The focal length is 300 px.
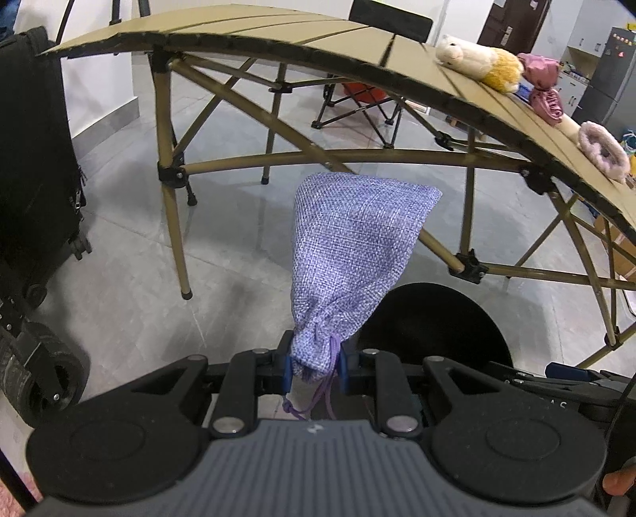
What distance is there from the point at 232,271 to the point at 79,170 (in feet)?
1.395

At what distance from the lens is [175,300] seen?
55.7cm

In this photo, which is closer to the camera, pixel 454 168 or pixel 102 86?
pixel 102 86

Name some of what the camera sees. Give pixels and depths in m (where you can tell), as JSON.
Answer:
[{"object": "tan folding table", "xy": [278, 28]}, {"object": "bin", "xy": [437, 322], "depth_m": 0.390}, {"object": "black wheeled suitcase", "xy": [35, 158]}, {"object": "purple woven drawstring pouch", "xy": [353, 254]}, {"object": "cream plush", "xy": [472, 59], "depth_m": 0.263}]

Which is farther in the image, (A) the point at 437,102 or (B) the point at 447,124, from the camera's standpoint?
(B) the point at 447,124

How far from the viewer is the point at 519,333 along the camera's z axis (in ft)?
2.272

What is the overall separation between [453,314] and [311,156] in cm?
27.4

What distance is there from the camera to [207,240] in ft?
2.198

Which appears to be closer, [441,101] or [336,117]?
[441,101]

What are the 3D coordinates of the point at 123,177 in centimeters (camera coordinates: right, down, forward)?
(-60.0, -27.4, 74.5)

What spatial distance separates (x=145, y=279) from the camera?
1.864 ft

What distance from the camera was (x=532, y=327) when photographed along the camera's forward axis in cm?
71.4

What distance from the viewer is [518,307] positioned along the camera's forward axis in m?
0.754

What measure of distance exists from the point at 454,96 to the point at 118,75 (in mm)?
1185

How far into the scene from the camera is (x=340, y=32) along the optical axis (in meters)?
0.265

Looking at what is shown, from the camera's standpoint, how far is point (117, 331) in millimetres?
482

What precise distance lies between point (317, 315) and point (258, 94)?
1.456 meters

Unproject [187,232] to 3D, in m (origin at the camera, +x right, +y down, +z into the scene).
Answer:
(-0.316, -0.082, 0.669)
